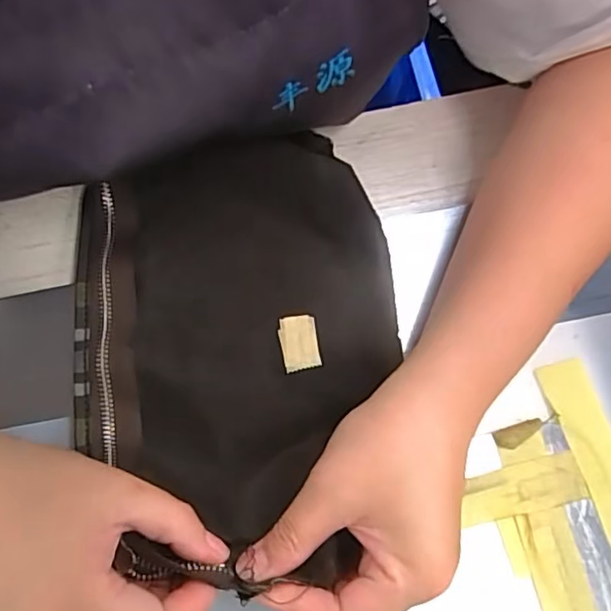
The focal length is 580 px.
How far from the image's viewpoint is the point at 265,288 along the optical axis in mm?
304

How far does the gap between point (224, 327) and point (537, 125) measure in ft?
0.597

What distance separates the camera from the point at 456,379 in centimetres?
23.6

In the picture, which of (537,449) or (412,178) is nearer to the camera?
(537,449)

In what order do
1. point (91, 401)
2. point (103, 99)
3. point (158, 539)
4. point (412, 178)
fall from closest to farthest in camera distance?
point (158, 539), point (103, 99), point (91, 401), point (412, 178)

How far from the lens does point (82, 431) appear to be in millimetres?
265

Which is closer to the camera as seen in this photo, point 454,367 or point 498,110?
point 454,367

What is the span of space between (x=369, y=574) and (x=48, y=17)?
9.77 inches

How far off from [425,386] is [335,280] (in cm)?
9.0

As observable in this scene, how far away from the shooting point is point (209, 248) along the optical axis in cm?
30.9

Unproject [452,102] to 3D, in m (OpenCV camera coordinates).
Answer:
(0.083, -0.115, 0.364)

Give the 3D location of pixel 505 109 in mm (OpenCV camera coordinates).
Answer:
(112, -109, 360)

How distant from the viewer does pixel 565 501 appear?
0.289m

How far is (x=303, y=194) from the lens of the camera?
313 millimetres

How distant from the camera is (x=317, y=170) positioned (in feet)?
1.031

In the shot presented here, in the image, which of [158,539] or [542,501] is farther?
[542,501]

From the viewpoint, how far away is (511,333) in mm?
250

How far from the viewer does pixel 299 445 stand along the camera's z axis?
0.881 feet

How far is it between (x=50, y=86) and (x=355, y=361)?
183 mm

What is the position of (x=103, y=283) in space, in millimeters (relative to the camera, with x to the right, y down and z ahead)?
(-105, -11, 291)

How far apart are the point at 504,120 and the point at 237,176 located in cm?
15.8

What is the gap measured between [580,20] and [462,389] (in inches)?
7.13

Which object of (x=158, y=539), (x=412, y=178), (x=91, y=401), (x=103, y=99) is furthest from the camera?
(x=412, y=178)
